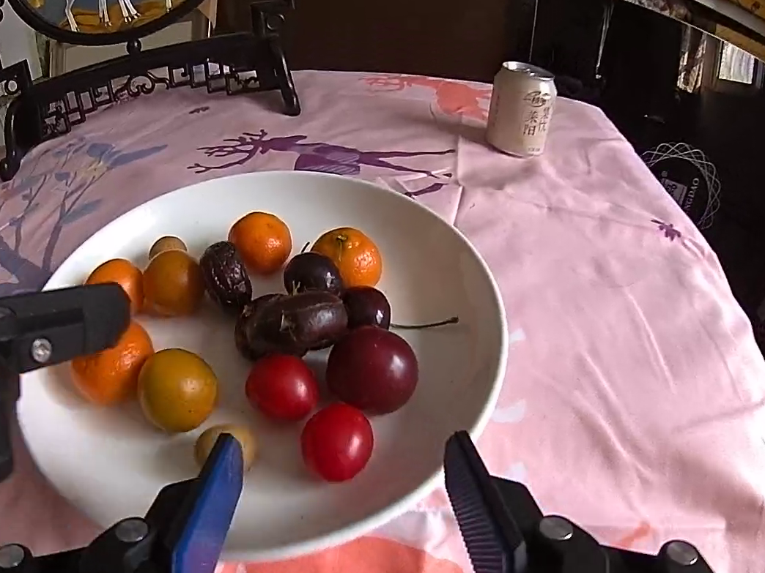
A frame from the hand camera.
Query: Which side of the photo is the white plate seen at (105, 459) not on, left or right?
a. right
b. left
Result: a. right
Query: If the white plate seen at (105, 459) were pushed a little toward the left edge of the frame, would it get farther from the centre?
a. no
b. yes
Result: b. yes
